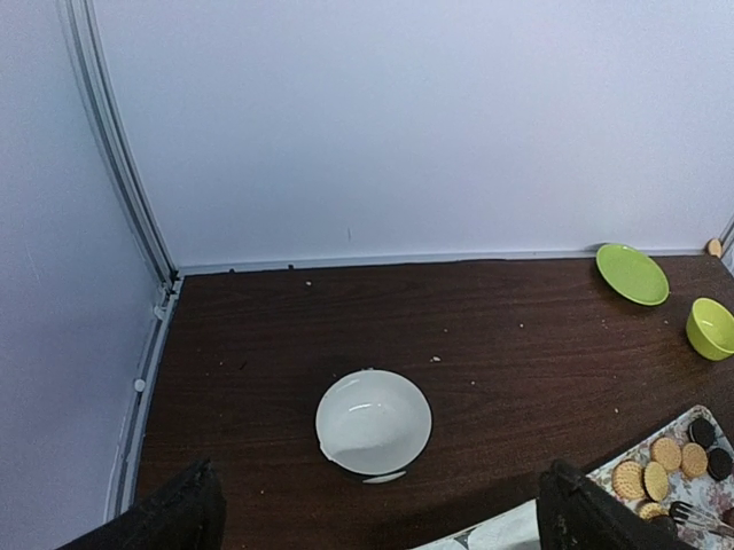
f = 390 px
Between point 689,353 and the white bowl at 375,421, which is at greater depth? Point 689,353
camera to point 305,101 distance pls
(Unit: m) 0.430 m
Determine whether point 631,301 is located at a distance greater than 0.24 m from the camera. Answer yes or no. Yes
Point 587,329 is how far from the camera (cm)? 50.8 cm
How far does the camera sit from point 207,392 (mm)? 429 mm
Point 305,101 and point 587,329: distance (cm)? 49.9 cm
